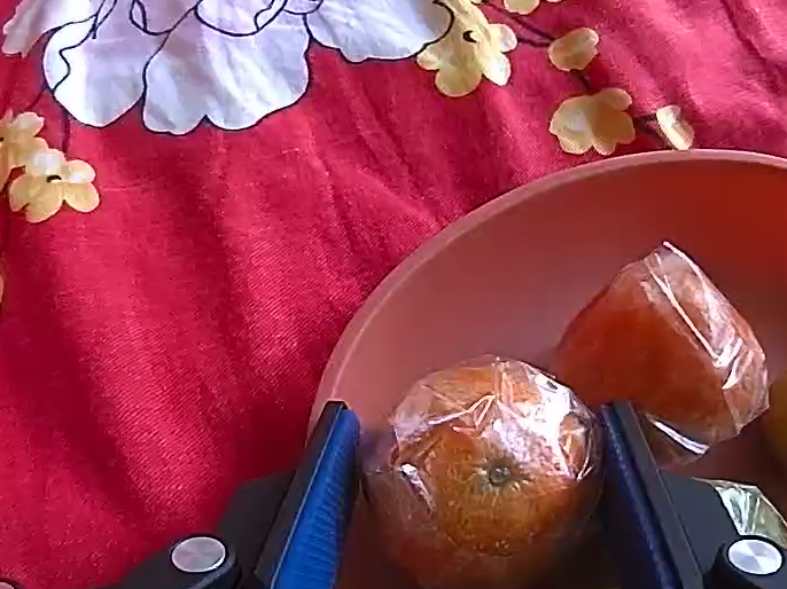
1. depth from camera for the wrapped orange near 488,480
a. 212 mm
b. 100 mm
b
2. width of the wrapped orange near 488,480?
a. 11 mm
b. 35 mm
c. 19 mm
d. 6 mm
b
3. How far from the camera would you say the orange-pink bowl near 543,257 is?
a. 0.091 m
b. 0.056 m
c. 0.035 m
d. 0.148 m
d
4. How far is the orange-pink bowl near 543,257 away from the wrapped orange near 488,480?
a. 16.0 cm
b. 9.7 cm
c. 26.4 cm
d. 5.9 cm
d
